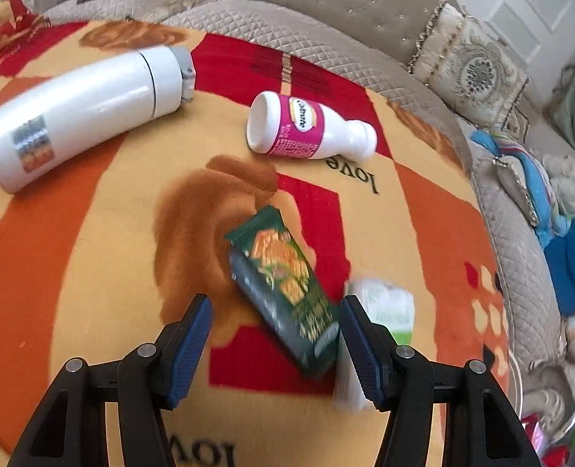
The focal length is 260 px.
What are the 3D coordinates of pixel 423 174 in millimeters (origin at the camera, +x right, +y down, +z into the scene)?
(170, -74, 290)

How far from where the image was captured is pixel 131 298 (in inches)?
4.74

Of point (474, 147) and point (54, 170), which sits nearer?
point (54, 170)

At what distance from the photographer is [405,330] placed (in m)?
0.147

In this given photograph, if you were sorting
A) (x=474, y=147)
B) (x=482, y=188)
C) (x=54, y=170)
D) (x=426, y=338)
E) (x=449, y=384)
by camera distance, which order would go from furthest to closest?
(x=474, y=147) > (x=482, y=188) > (x=426, y=338) > (x=54, y=170) > (x=449, y=384)

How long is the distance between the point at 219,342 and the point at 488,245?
1.146 feet

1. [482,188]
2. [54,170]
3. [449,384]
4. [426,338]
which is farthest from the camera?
[482,188]

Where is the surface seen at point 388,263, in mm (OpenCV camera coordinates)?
(79, 23, 195)

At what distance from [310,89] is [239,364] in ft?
1.006

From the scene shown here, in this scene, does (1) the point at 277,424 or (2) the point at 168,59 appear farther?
(2) the point at 168,59

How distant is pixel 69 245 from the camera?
117 millimetres

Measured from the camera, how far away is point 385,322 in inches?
5.56

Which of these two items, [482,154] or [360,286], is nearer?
[360,286]

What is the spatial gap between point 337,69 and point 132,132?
801mm

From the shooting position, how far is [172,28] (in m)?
0.292

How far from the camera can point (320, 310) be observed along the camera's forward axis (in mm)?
136

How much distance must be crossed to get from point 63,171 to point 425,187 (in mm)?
351

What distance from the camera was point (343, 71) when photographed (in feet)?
2.470

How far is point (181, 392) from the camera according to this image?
0.068 m

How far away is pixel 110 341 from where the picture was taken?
10.5cm

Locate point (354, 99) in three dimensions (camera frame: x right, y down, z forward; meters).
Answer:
(0.094, -0.185, 0.324)

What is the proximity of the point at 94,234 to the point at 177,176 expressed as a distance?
0.228 feet

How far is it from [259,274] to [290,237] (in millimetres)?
28
